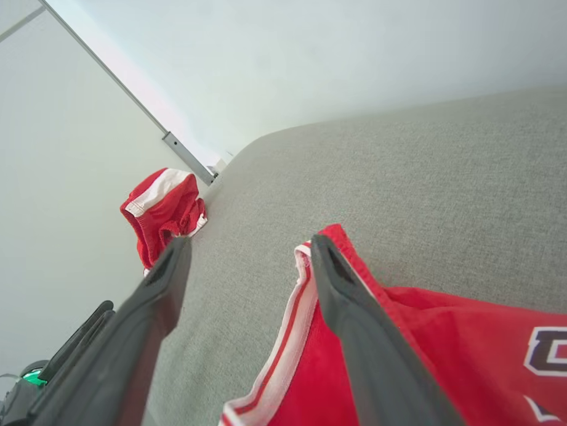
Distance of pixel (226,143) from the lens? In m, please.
Approximately 1.015 m.
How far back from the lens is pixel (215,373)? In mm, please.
Around 279 mm.
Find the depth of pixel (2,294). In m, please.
I'd estimate 0.766 m.
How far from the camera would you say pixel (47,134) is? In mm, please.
Pixel (47,134) sits about 814 mm away.
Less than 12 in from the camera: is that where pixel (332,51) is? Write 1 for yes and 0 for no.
0
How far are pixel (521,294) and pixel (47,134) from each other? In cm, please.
approx 107.6 cm
